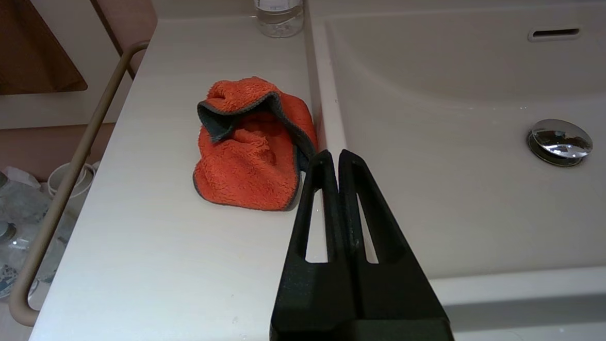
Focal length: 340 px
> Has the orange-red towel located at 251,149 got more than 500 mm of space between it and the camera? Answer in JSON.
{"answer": false}
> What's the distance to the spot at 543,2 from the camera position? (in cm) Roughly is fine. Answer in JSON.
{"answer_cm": 40}
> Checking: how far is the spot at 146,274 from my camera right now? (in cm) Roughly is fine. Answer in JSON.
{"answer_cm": 26}
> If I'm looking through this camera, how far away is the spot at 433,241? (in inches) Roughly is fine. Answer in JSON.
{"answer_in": 13}
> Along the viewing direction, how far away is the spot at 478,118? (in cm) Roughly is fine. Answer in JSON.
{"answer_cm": 45}
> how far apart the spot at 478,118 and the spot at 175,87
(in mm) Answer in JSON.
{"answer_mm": 390}
